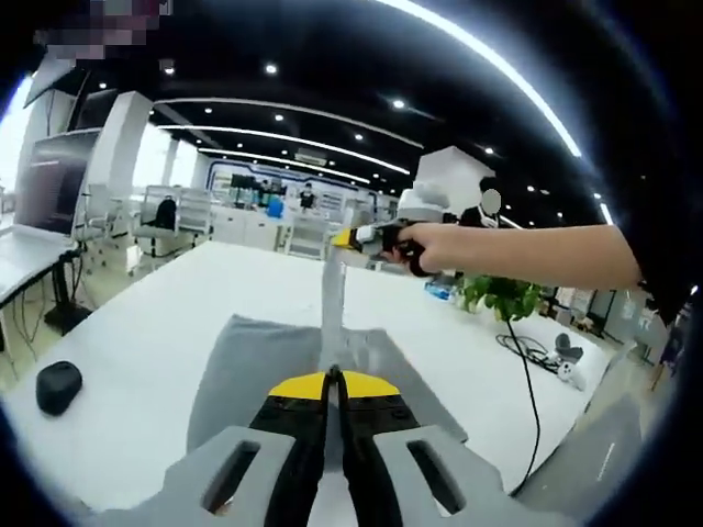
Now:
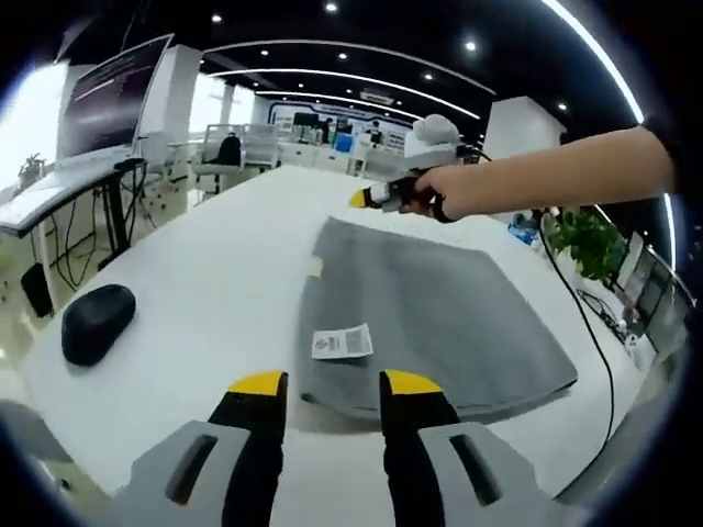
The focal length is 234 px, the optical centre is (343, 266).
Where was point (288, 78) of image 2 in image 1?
[228, 137]
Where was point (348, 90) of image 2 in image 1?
[284, 151]
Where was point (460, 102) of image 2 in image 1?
[390, 159]
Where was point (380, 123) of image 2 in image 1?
[313, 184]
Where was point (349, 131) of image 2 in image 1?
[284, 192]
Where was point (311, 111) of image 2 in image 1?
[248, 172]
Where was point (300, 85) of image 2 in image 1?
[239, 144]
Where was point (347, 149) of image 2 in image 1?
[278, 215]
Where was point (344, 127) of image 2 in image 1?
[278, 189]
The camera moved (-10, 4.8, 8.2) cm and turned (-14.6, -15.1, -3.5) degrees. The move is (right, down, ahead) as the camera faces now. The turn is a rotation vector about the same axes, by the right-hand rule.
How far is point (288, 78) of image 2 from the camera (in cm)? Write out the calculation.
Same point in image 1: (228, 137)
Lens distortion: too large to triangulate
Depth ≈ 438.1 cm
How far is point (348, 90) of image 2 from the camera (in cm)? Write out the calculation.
Same point in image 1: (284, 151)
Lens distortion: too large to triangulate
Depth ≈ 458.1 cm
